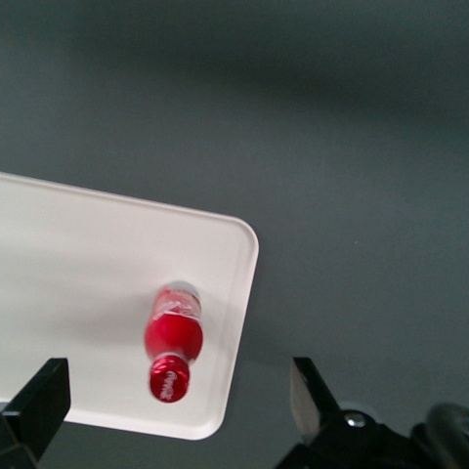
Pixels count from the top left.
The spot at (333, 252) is 0 mm above the table.
